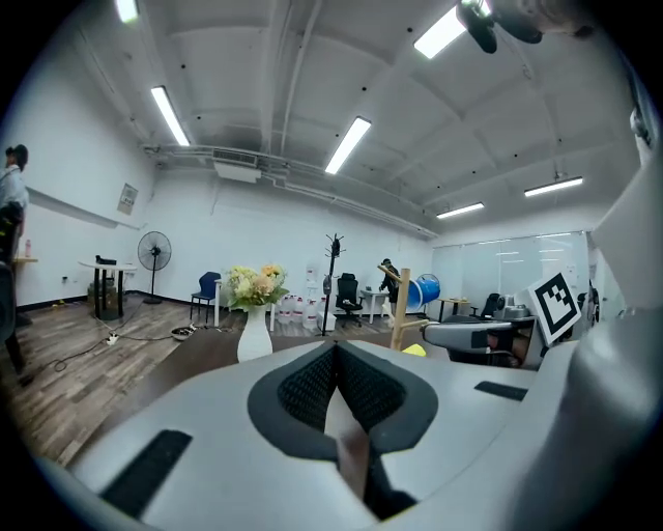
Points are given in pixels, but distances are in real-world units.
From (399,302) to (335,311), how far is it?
10.719ft

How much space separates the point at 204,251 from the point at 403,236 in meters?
5.099

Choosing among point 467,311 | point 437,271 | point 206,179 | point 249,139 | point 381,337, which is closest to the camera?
point 381,337

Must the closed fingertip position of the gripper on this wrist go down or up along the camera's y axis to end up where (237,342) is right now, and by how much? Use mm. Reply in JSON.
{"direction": "down", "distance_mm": 250}

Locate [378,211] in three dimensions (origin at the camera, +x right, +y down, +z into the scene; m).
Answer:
(1.092, -1.238, 3.520)

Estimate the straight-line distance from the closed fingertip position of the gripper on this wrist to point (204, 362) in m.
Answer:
0.501

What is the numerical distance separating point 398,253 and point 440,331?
456.7 cm

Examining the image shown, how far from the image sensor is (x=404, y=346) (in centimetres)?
64.5

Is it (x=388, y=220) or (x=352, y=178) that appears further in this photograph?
(x=388, y=220)

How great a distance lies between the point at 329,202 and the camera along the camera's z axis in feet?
12.068

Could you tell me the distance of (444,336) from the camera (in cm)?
13.1

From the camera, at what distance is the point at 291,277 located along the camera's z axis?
325.9cm

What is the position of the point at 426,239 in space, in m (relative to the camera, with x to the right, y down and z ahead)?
(3.198, -0.829, 4.843)

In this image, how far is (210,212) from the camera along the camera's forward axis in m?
2.723

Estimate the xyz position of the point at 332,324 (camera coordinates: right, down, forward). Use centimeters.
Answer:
(-0.7, 106.0, 262.2)

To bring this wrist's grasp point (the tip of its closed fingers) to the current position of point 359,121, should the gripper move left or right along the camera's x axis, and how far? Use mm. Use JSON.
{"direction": "right", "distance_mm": 301}

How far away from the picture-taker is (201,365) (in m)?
0.317

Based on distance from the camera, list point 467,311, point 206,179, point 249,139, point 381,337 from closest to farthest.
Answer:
point 381,337, point 249,139, point 206,179, point 467,311

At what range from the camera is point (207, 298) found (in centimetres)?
209.9

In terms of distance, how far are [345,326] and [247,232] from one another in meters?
2.763

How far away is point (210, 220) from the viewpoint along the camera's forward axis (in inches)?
107.18

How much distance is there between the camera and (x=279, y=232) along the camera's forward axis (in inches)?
126.99

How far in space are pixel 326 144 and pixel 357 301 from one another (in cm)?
349.8

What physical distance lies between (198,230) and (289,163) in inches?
91.34

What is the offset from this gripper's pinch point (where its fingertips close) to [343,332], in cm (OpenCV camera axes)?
(18.4, 115.7, 249.4)

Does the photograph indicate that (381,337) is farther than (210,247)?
No

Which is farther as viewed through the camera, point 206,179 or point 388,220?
point 388,220
